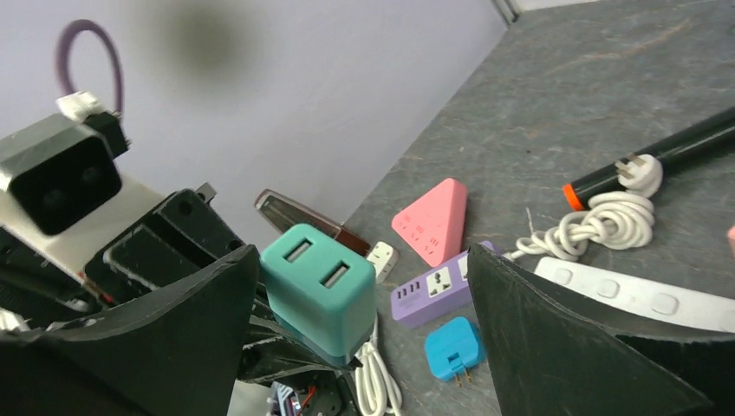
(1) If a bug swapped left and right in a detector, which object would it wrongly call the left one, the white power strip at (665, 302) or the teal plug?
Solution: the white power strip
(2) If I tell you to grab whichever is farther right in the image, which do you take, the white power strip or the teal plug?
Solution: the white power strip
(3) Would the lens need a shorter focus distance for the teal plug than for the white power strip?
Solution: yes
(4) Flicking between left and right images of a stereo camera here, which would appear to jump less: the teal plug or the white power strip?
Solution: the white power strip
